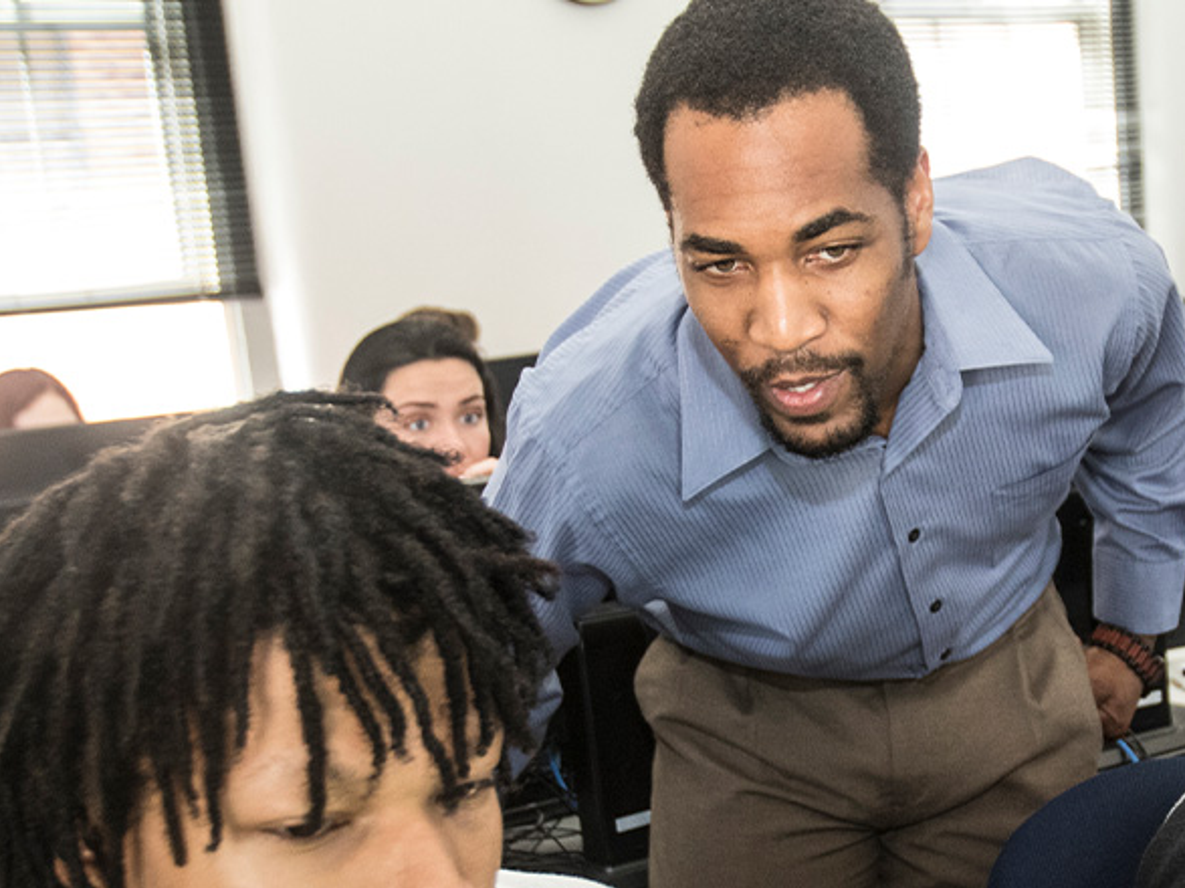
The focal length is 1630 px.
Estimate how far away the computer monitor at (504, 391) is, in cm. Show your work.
Opposite edges: (531, 353), (494, 444)
Actual span ~ 19.1 cm
Apparent span = sqrt((531 - 494)**2 + (444 - 353)**2) = 98 px
Depth = focal length * actual span / apparent span = 1630 * 19.1 / 98 = 317.7 cm
